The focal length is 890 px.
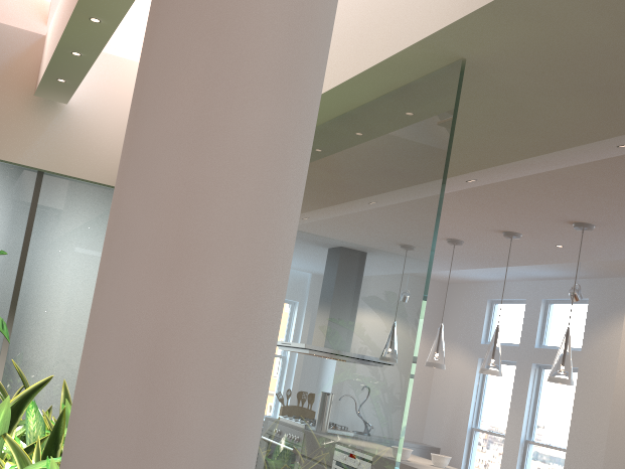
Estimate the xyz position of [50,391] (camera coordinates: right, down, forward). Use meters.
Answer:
(-1.64, 0.98, 5.45)

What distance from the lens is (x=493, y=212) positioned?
5.72 metres

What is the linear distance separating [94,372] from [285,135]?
496 millimetres

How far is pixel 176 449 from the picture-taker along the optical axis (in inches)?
53.2

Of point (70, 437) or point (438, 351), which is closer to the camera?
point (70, 437)

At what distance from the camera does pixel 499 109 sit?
9.57 ft

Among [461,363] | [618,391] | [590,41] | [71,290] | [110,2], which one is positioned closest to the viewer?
[590,41]

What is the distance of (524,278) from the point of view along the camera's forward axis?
31.3ft

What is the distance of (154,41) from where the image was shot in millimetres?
1497

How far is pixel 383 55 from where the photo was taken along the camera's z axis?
266cm

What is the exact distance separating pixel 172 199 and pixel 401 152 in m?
1.44

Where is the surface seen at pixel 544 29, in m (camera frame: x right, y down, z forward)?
(0.57, -0.50, 2.27)

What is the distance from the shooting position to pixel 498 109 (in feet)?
9.57

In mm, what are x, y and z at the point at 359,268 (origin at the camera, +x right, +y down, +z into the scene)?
(148, 107, 2832)

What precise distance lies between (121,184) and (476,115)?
5.85ft

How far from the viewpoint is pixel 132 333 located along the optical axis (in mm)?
1382

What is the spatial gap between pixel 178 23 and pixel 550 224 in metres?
4.67

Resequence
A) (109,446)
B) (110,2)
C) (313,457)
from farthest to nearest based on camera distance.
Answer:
(110,2), (313,457), (109,446)

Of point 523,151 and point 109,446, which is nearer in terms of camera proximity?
point 109,446

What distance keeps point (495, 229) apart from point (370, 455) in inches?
156

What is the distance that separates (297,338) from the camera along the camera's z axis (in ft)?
10.4

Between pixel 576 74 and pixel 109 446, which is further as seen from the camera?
pixel 576 74

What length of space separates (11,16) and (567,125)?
3814 millimetres
